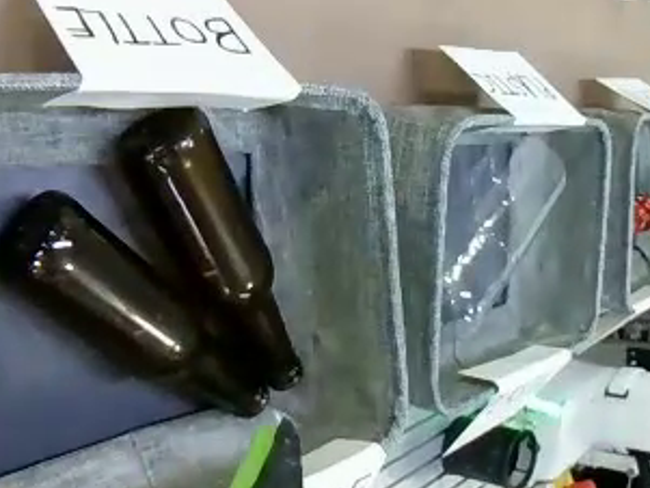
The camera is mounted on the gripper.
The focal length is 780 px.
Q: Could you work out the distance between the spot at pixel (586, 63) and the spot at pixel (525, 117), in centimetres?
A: 36.0 cm
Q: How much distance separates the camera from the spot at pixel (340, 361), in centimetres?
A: 52.0 cm
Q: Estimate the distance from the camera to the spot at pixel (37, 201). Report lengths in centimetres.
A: 38.4 cm
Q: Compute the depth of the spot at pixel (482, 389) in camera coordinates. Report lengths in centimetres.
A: 61.2 cm
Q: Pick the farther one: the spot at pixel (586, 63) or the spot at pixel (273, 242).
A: The spot at pixel (586, 63)
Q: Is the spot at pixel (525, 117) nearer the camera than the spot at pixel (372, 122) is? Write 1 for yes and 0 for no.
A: 0
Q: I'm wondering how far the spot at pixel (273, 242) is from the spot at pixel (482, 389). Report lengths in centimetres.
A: 21.9 cm
